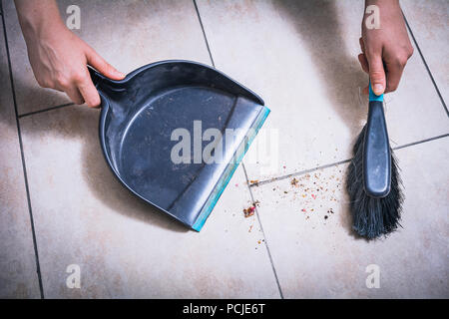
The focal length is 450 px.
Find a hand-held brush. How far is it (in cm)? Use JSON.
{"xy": [374, 177], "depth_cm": 58.9}
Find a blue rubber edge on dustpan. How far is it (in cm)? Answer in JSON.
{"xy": [230, 169], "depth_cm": 69.2}
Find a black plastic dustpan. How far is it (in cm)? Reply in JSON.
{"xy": [177, 135], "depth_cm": 70.6}
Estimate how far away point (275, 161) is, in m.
0.714
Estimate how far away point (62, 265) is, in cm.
69.0
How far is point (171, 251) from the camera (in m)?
0.689
